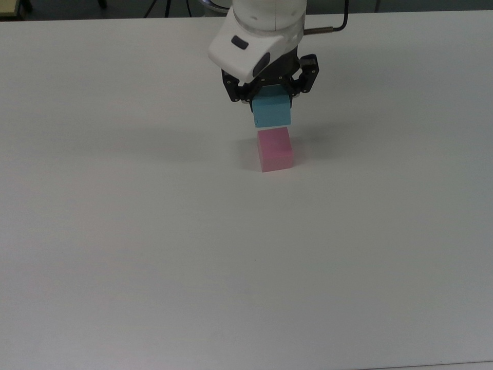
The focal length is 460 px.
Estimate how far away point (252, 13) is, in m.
0.504
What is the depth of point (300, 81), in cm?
69.8
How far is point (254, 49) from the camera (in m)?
0.527
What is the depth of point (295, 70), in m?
0.649
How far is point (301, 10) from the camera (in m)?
0.517
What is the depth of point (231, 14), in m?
0.539
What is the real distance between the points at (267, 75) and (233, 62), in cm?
8.9
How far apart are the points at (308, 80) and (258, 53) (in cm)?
16.6
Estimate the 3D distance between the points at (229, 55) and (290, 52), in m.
0.090
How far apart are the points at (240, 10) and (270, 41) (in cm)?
4.8
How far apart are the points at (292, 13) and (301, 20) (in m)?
0.028
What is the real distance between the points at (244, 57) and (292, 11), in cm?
7.3
